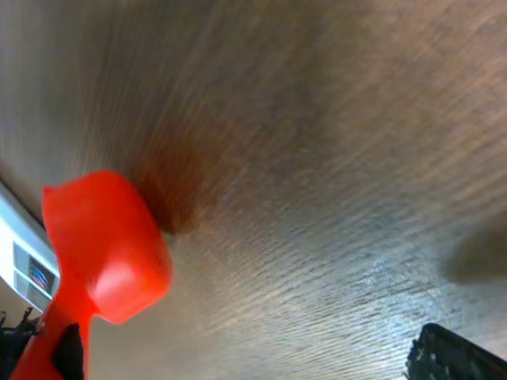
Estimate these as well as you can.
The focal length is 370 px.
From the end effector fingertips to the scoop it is 5.8 cm.
